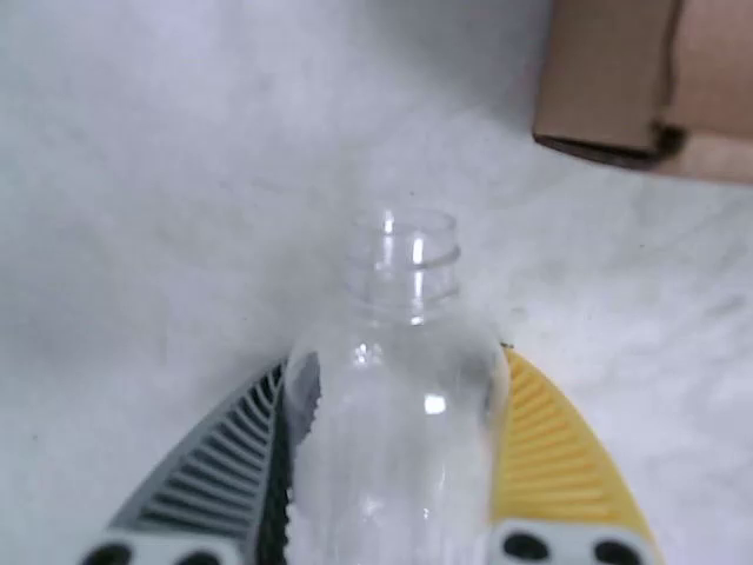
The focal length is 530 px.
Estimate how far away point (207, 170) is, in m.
0.114
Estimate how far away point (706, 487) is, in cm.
13.4
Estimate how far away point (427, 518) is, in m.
0.118
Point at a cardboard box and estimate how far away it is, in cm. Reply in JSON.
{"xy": [647, 79], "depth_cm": 5.9}
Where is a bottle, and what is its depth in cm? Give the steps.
Location: (395, 381)
Opposite edges: (285, 387), (507, 387)
Size in the image = 507 - 285 = 222 px
Physical size: about 5.7 cm
Distance from the camera = focal length * physical size / size in the image = 530 * 5.7 / 222 = 13.6 cm
